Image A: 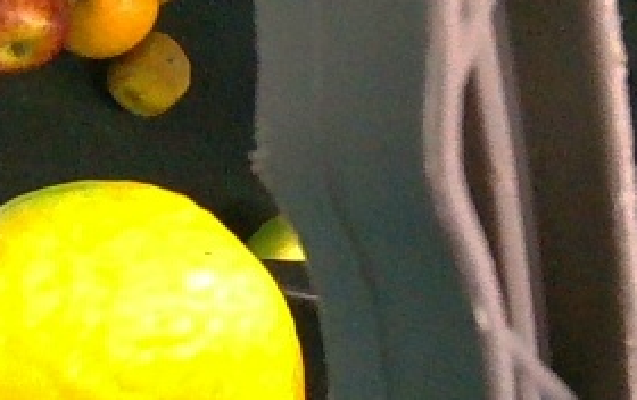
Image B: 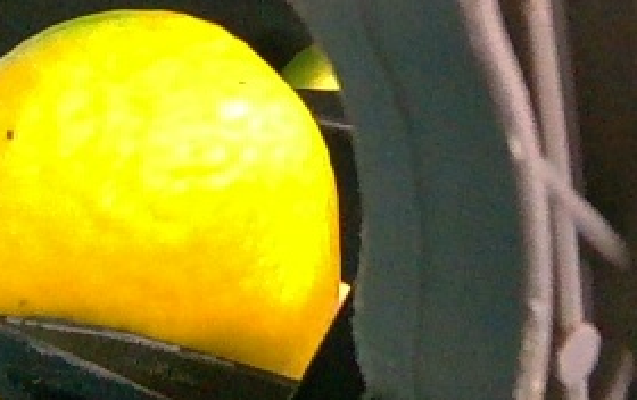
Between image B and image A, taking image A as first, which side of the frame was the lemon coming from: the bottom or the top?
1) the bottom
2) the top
1) the bottom
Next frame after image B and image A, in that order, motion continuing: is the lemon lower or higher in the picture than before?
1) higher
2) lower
2) lower
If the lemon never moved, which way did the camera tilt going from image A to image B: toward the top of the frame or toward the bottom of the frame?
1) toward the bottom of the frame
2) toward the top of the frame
1) toward the bottom of the frame
